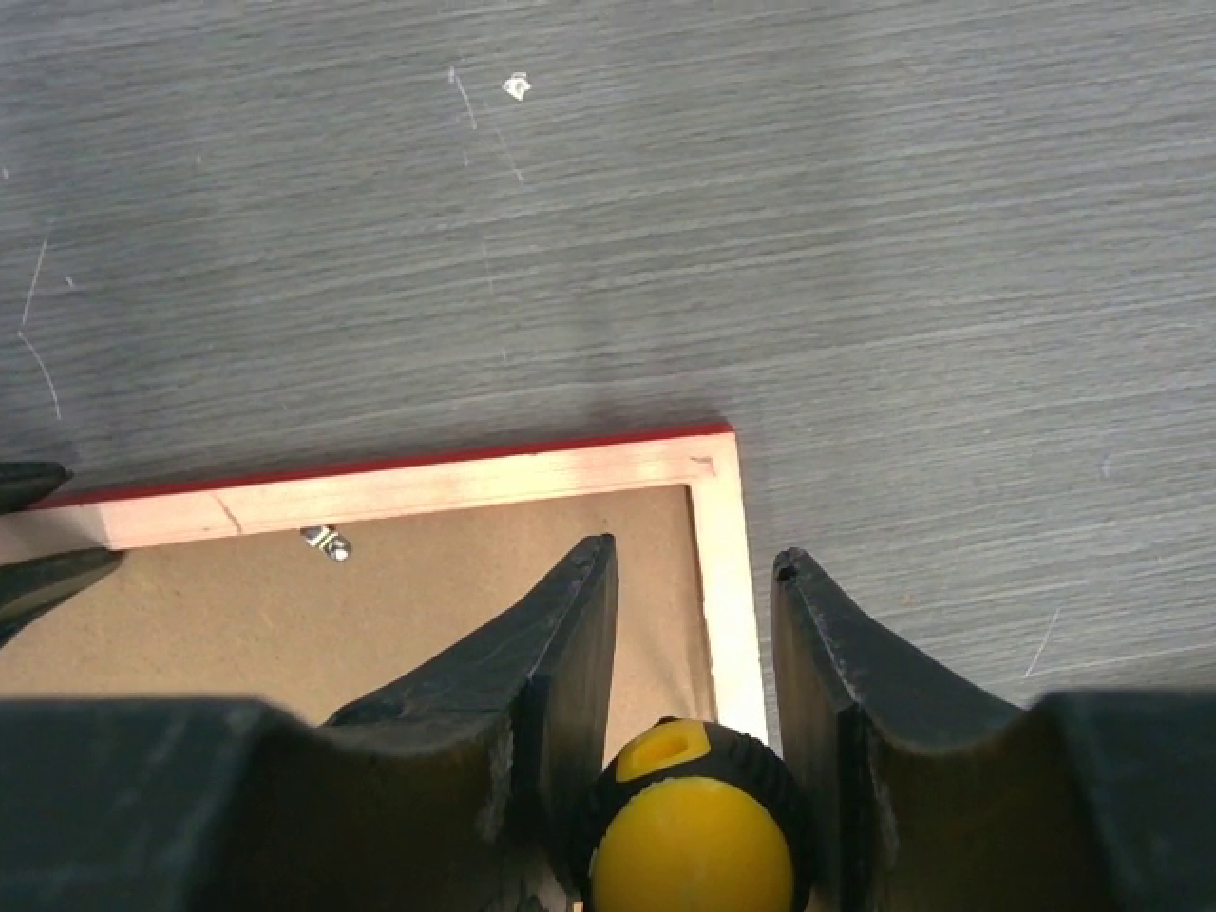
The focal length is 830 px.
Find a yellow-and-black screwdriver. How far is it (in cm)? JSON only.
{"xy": [688, 844], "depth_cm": 8.5}
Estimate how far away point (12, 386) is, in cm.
26.0
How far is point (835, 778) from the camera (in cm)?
8.3
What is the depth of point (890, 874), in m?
0.06
